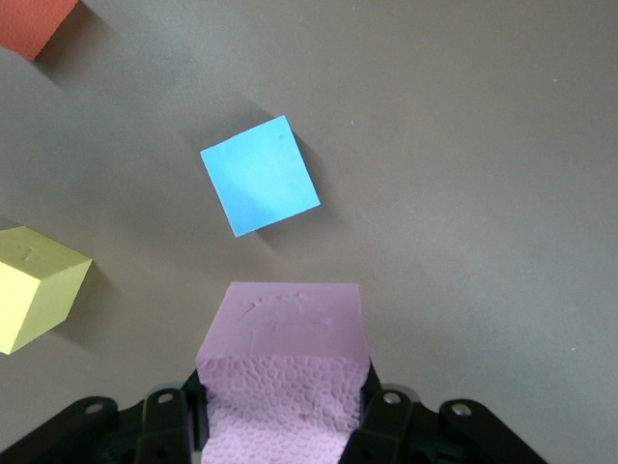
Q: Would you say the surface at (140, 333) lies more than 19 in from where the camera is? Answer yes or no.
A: no
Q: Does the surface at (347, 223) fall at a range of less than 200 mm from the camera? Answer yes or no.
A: no
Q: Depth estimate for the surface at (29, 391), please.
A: 32.5 cm
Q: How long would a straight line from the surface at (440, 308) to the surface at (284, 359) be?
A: 22.7 cm
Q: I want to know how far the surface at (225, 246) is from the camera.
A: 30.6 cm
